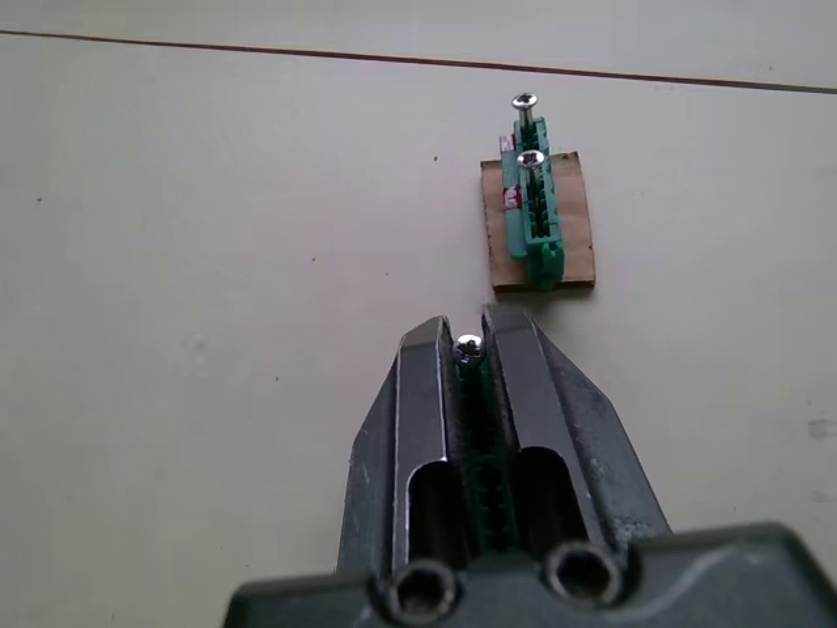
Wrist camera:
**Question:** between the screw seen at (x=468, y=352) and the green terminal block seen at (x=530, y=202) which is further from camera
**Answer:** green terminal block

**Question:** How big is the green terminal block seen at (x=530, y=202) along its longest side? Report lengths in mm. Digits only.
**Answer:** 48

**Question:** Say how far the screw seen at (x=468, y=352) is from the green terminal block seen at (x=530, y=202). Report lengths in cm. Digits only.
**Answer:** 4.6

